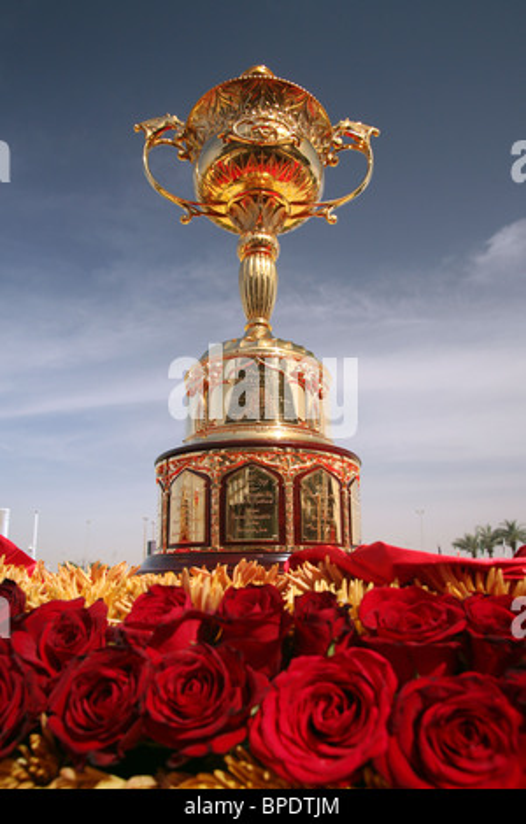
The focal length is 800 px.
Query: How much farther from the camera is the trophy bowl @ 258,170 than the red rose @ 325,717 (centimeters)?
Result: 69.4 cm
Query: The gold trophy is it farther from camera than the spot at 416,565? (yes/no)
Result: yes
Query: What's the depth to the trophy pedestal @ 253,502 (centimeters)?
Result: 90.0 cm
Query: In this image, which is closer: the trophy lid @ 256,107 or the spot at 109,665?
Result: the spot at 109,665
